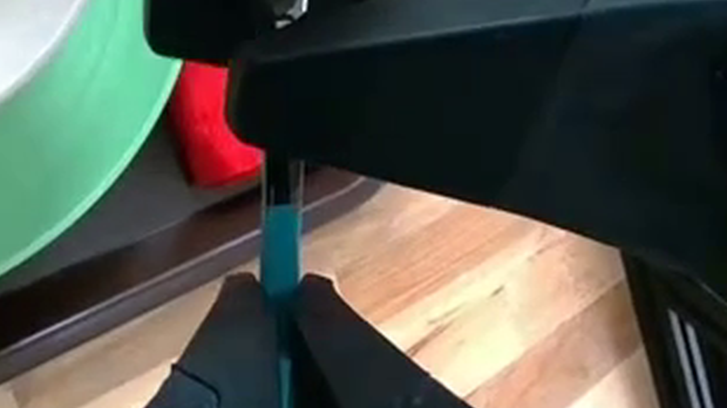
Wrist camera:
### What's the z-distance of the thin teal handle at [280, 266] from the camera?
About 10.0 centimetres

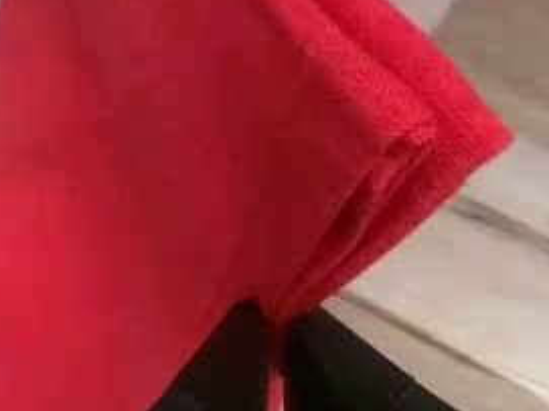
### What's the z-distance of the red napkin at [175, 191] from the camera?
About 14.6 centimetres

